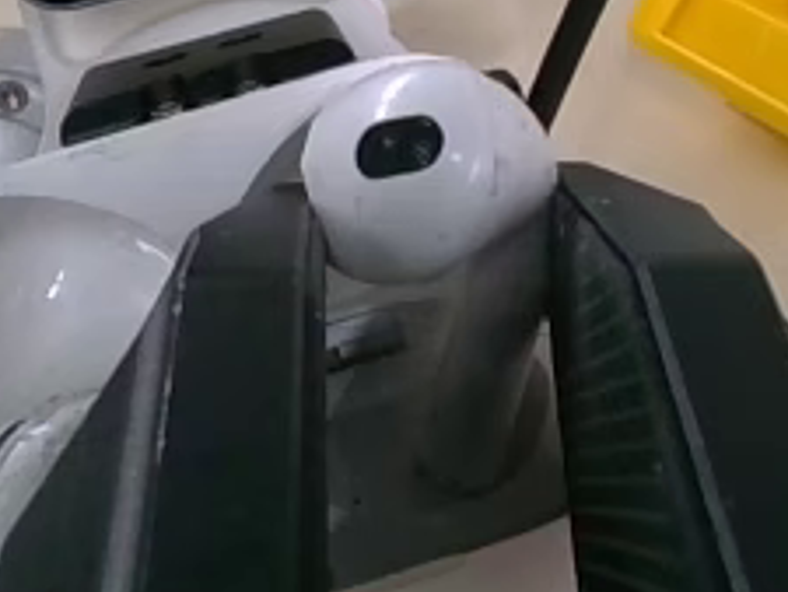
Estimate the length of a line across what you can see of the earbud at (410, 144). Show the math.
Actual size ≈ 1.4 cm
Edges: (376, 75), (467, 257)
Size in the image = √((467 - 376)² + (257 - 75)²) = 203 px
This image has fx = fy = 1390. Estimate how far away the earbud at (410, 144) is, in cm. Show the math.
Depth = focal length · actual size / size in the image = 1390 · 1.4 / 203 = 9.6 cm
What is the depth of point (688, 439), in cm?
6.6
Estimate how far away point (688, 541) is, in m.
0.063
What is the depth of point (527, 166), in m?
0.094
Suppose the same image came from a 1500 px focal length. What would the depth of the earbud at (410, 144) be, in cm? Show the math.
Depth = focal length · actual size / size in the image = 1500 · 1.4 / 203 = 10.3 cm
